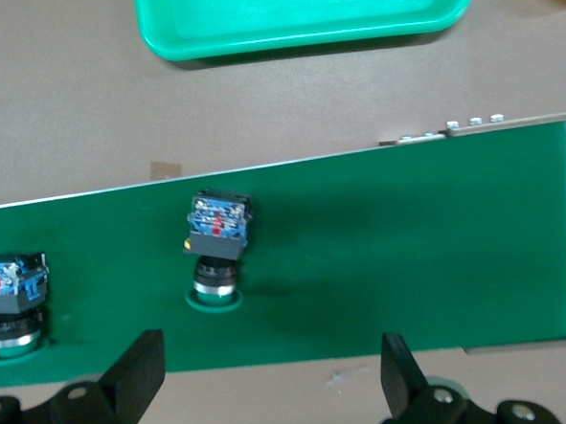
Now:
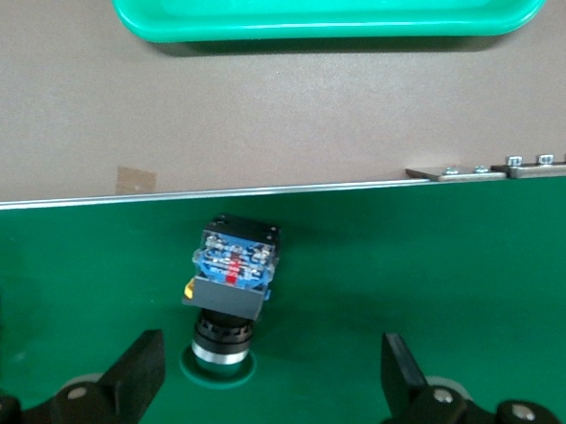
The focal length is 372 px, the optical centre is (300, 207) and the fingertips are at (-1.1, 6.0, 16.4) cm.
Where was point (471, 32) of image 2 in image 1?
[416, 30]
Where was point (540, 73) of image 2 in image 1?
[476, 56]
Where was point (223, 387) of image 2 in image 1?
[219, 311]
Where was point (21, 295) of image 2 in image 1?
[64, 265]
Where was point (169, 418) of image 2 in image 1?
[183, 342]
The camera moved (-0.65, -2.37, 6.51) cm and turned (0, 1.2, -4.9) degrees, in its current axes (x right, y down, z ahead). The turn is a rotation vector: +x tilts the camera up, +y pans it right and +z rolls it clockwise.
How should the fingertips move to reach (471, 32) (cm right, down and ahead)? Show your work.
Match in image 1: (416, 30)
Lens distortion: small
With the camera's turn undone = (416, 30) rotated by (0, -1.2, 4.9) degrees = (422, 41)
Shift in x = 422 - 471 = -49 px
Pixels from centre = 422 - 300 = 122 px
Depth = (focal length * move right - pixels from centre * move ahead) / shift = (372 * (-0.65) - 122 * 6.51) / (-49) = (-241.8 - 794.22) / (-49) = -1036.02 / (-49) = 21.1 cm
Right of the camera ~ 9.9 cm
Down from the camera ~ -10.1 cm
Offset = (right, down, depth) - fingertips = (9.9, -10.1, 21.1) - (-1.1, 6.0, 16.4) = (11.0, -16.1, 4.7) cm
Between the fingers? no
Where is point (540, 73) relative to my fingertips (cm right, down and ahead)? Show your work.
Match in image 1: (476, 56)
Lens distortion: small
With the camera's turn undone = (476, 56) rotated by (0, -1.2, 4.9) degrees = (479, 73)
Shift in x = 479 - 540 = -61 px
Pixels from centre = 479 - 300 = 179 px
Depth = (focal length * move right - pixels from centre * move ahead) / shift = (372 * (-0.65) - 179 * 6.51) / (-61) = (-241.8 - 1165.29) / (-61) = -1407.09 / (-61) = 23.1 cm
Right of the camera ~ 15.1 cm
Down from the camera ~ -8.5 cm
Offset = (right, down, depth) - fingertips = (15.1, -8.5, 23.1) - (-1.1, 6.0, 16.4) = (16.2, -14.5, 6.7) cm
Between the fingers? no
